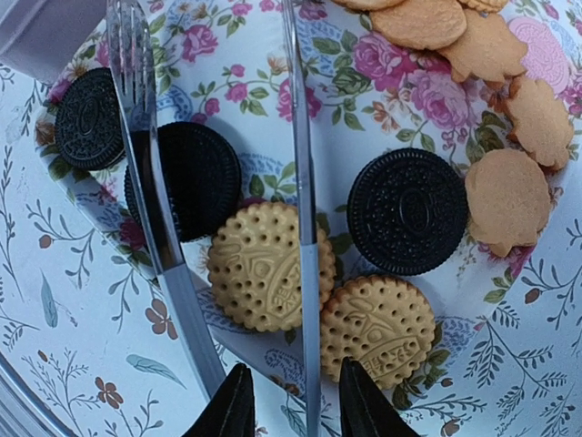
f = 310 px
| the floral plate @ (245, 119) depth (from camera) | 0.12 metres |
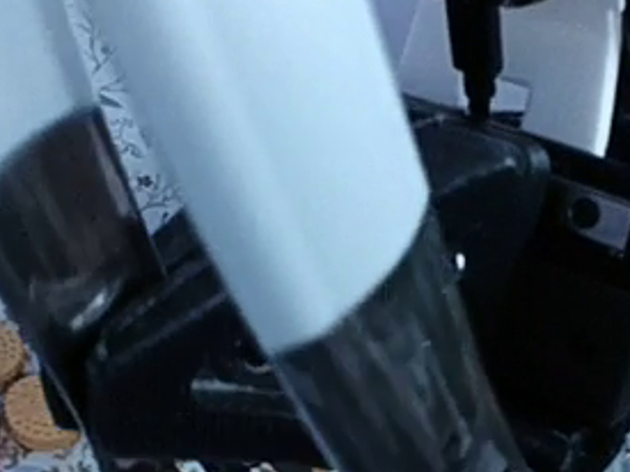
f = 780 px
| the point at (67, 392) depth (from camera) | 0.10 metres |
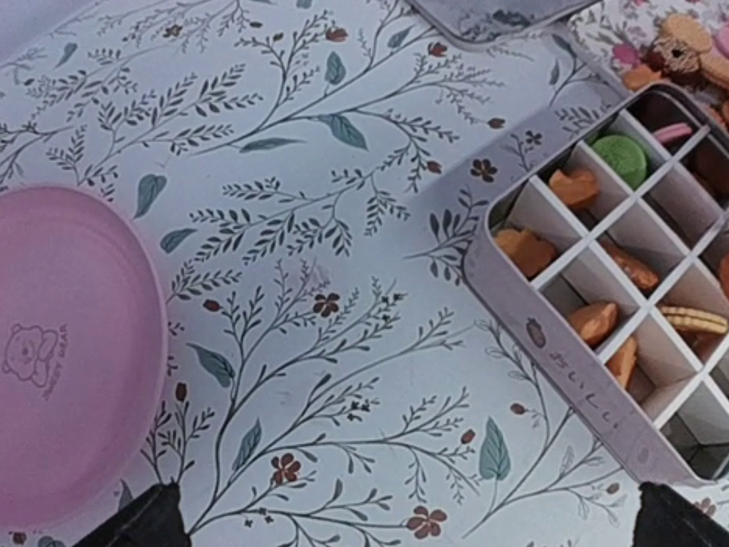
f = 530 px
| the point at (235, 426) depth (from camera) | 0.26 metres |
